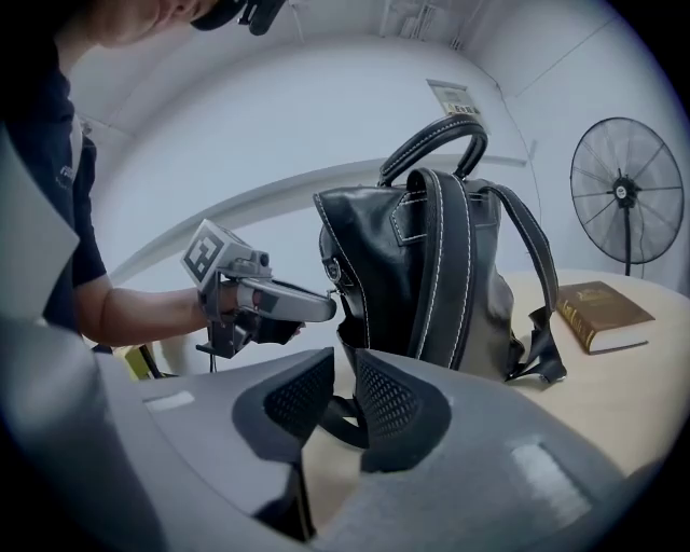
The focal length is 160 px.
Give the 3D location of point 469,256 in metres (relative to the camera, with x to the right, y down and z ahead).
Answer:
(0.069, -0.007, 0.078)

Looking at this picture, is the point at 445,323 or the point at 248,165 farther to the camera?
the point at 248,165

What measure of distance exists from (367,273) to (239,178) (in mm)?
1127

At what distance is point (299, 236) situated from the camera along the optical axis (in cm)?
100.0

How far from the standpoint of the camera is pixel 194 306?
5.91 inches

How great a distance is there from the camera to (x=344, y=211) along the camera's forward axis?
0.369 feet

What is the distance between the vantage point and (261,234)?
98.8 cm

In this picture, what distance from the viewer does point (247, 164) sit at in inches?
32.38

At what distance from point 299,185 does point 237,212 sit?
46.1cm

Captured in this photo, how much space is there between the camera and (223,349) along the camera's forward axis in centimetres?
16.0

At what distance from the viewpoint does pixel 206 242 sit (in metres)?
0.148

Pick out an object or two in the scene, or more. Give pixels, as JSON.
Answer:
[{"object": "strap", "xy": [343, 415]}, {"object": "fan", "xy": [625, 195]}]

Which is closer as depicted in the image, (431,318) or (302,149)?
(431,318)

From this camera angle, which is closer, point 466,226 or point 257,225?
point 466,226

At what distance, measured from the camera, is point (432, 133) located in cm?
8.6

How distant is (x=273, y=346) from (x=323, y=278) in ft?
2.112

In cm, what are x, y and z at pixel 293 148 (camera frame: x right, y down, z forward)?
(-30.5, -72.3, 82.1)

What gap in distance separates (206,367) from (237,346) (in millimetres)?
1691
